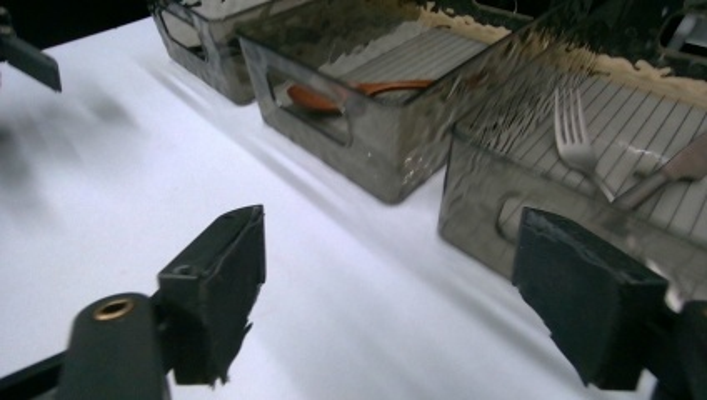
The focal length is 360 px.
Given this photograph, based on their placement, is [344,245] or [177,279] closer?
[177,279]

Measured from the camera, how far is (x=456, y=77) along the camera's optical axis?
0.204 metres

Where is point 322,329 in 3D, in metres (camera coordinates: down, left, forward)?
(0.066, 0.015, 0.184)

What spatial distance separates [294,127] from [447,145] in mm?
111

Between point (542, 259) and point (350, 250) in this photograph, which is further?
point (350, 250)

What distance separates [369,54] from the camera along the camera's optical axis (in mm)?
370

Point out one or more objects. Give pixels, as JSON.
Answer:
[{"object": "spoon", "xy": [367, 89]}]

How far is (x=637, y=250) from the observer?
0.127 m

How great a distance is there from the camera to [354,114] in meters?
0.199

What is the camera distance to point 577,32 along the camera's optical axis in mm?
278

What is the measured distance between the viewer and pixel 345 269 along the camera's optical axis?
20.6 centimetres

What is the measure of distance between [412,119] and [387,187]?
47mm

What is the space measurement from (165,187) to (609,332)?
27.1cm

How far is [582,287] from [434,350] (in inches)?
4.49

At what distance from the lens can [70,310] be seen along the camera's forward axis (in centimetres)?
20.3

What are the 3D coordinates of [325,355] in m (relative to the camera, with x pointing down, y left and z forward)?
(0.076, 0.013, 0.175)

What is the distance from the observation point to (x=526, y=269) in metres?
0.091

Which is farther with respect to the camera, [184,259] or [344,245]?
[344,245]
